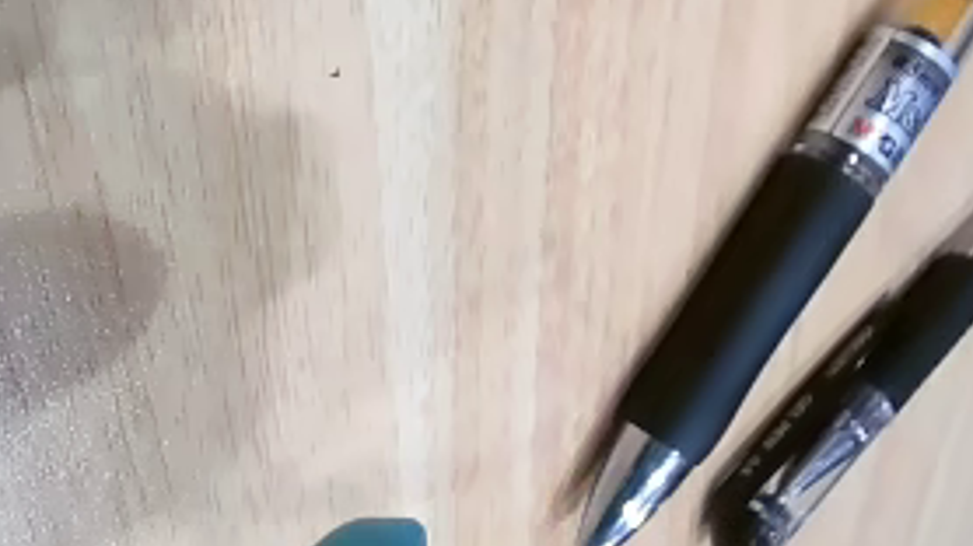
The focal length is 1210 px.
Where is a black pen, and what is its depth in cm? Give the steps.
Position in the image: (803, 215)
Edges: (877, 26), (953, 76)
Size in pixels = sqrt((953 - 877)^2 + (76 - 26)^2) = 91 px
Actual size: about 1.6 cm
Distance from the camera = focal length * actual size / size in pixels = 1210 * 1.6 / 91 = 21.3 cm
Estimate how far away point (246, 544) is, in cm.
16.5
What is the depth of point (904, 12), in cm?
20.5
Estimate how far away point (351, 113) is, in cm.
14.4
